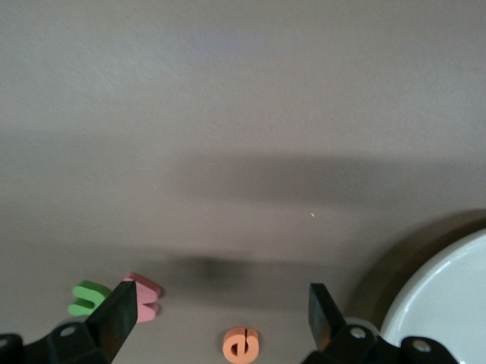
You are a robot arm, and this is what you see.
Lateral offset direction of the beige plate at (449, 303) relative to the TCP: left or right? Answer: Right, as far as I can tell.
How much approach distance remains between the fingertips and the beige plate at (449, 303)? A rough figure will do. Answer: Roughly 3 centimetres ahead of the tips.
